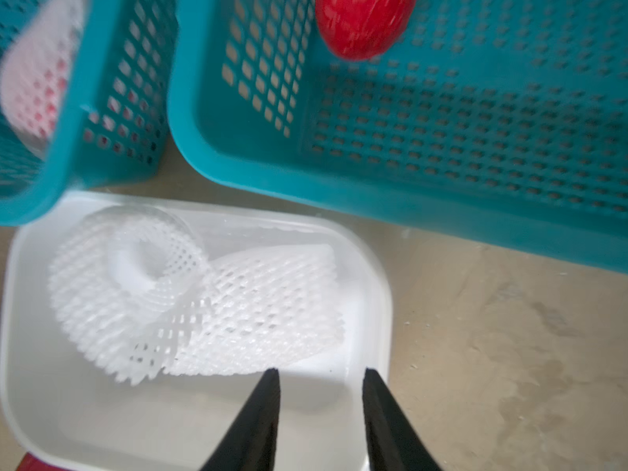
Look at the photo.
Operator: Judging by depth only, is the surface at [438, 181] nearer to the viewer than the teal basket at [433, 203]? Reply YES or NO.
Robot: NO
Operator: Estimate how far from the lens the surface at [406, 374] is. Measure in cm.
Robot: Close to 21.1cm.
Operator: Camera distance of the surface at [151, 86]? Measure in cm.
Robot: It's about 17.0cm away.
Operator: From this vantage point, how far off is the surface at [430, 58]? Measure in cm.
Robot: It's 20.5cm away.
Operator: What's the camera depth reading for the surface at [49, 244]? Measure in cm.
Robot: Maybe 18.4cm.
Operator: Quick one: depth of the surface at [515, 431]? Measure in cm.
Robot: I'd estimate 20.1cm.
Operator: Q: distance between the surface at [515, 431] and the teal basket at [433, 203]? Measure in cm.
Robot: Straight line: 21.0cm.
